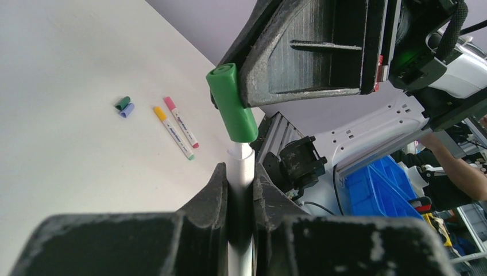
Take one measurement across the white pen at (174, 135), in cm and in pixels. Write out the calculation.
Physical size ≈ 12.3 cm
Edges: (155, 107), (192, 159)
Size in the image = √((192 − 155)² + (159 − 107)²) = 64 px
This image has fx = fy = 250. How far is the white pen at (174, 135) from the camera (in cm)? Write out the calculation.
Distance from the camera = focal length × physical size / size in the image = 250 × 12.3 / 64 = 48.0 cm
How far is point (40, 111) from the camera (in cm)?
33.7
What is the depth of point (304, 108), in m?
0.77
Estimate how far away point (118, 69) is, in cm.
47.0
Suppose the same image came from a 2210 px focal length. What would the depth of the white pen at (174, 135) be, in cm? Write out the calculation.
Distance from the camera = focal length × physical size / size in the image = 2210 × 12.3 / 64 = 424.7 cm
